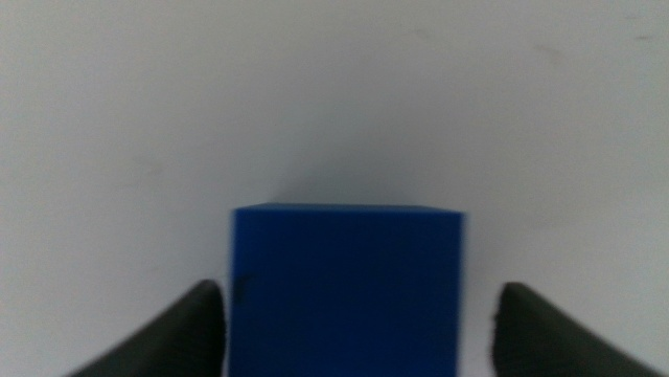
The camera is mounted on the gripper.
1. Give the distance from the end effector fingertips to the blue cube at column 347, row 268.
roughly 2.5cm
